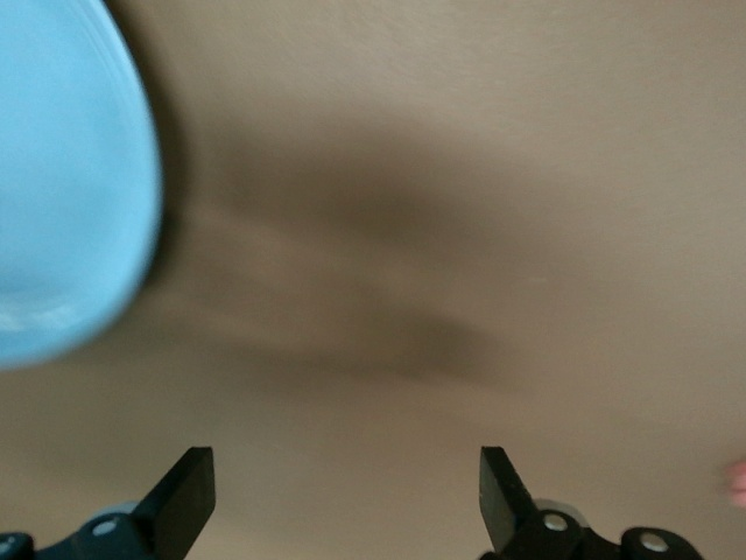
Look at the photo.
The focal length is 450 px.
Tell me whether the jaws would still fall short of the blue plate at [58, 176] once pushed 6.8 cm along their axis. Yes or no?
no
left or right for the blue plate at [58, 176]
I'm going with left.
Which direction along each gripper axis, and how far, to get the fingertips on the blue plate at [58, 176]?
It's 12.5 cm to the left, 10.6 cm up and 3.5 cm forward in the gripper's frame.
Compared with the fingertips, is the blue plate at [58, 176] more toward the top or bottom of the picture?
The blue plate at [58, 176] is closer to the top edge than the fingertips.
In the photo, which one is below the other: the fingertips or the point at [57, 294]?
The fingertips appear below the point at [57, 294] in the photo.
